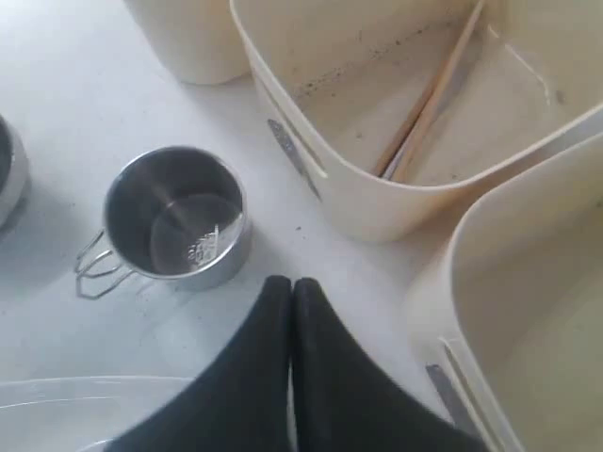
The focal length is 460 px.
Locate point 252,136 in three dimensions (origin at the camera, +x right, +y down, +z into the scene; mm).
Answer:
(-39, -60, 393)

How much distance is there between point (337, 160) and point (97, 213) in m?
0.241

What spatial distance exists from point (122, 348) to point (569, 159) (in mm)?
301

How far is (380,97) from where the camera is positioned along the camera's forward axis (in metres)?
0.396

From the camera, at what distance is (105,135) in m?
0.400

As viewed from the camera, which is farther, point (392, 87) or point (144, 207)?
point (392, 87)

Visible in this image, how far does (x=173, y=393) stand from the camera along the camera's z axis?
0.317m

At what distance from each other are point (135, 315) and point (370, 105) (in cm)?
25.0

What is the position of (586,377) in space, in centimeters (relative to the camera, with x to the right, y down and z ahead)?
(18.9, 11.2, 30.8)

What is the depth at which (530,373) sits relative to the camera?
0.310 metres

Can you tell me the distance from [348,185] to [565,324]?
7.99 inches

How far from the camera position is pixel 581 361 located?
312 mm

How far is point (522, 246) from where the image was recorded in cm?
33.8

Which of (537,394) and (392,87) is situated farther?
(392,87)

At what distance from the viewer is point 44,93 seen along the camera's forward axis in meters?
0.419

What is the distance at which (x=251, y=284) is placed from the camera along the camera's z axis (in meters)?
0.343

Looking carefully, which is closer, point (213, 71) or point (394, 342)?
point (394, 342)

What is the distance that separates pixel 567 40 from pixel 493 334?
0.760 ft

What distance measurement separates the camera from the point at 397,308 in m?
0.333

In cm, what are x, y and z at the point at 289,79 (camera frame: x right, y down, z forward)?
(-0.7, -10.0, 36.6)

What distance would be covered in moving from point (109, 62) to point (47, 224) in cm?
16.0
